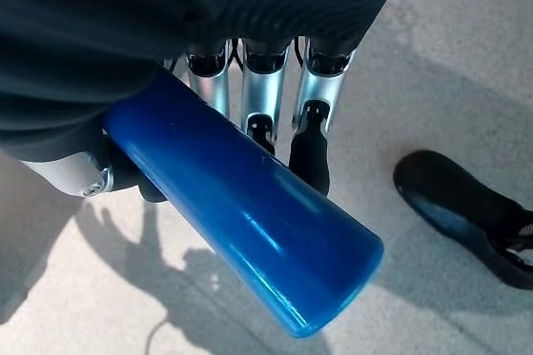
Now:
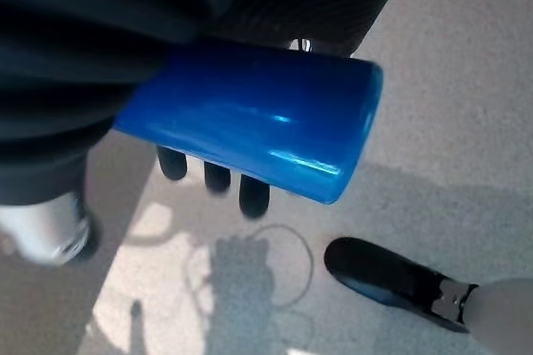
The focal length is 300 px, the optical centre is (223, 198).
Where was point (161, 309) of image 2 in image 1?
hidden
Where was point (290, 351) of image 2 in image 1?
hidden
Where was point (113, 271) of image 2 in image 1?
hidden
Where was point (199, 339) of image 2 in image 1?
hidden
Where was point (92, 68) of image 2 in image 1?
on the gripper
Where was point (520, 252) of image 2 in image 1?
out of view
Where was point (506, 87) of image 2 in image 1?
out of view
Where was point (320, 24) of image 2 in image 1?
on the gripper
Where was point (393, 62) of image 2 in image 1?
out of view
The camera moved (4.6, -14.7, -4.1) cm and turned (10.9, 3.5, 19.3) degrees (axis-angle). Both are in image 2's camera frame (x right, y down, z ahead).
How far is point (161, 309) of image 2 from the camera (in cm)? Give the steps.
Same point in image 1: hidden, so can't triangulate
Estimated depth ≈ 53.4 cm
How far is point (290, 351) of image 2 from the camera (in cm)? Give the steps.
Same point in image 1: hidden, so can't triangulate
Estimated depth ≈ 50.6 cm
